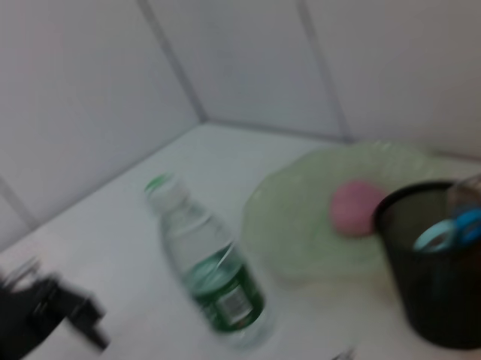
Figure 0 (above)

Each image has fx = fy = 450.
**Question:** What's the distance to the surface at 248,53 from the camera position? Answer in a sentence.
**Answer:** Seen from the camera, the surface at 248,53 lies at a depth of 73.1 cm.

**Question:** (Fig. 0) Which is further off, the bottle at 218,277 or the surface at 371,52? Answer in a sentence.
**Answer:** Comparing the surface at 371,52 and the bottle at 218,277, the more distant object is the surface at 371,52.

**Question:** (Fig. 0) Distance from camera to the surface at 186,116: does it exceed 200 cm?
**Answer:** No

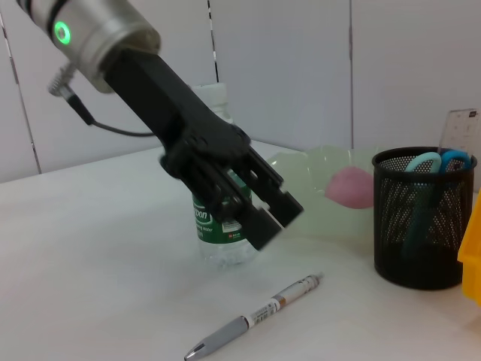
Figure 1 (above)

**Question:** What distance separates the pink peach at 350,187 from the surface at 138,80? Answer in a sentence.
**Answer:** Measured in 3D, the distance from the pink peach at 350,187 to the surface at 138,80 is 29.0 cm.

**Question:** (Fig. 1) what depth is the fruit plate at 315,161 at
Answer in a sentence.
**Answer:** The fruit plate at 315,161 sits 61.5 cm from the camera.

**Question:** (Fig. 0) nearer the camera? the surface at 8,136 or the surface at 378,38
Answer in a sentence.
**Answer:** Between the surface at 8,136 and the surface at 378,38, the one closer to the camera is the surface at 378,38.

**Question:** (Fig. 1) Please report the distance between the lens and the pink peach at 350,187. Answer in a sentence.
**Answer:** The z-distance from the camera to the pink peach at 350,187 is 52.5 cm.

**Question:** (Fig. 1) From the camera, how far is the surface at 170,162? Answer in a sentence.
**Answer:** From the lens, the surface at 170,162 is about 31.7 cm away.

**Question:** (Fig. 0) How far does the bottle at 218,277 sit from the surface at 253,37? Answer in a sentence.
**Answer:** The bottle at 218,277 lies at a distance from the surface at 253,37 of about 44.3 cm.

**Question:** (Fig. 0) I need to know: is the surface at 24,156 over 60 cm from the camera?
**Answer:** Yes

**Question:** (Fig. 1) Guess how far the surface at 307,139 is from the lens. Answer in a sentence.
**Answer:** The photo places the surface at 307,139 at a depth of 82.4 cm.

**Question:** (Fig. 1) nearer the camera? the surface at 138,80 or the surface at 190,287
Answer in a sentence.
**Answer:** From the camera's viewpoint, the closer of the surface at 138,80 and the surface at 190,287 is the surface at 138,80.

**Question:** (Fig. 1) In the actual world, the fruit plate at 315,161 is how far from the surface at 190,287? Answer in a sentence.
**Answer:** A straight line from the fruit plate at 315,161 to the surface at 190,287 would be 27.2 cm long.

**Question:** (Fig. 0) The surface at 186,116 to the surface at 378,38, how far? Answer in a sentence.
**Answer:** Taking depth into account, the surface at 186,116 and the surface at 378,38 are 50.8 cm apart.

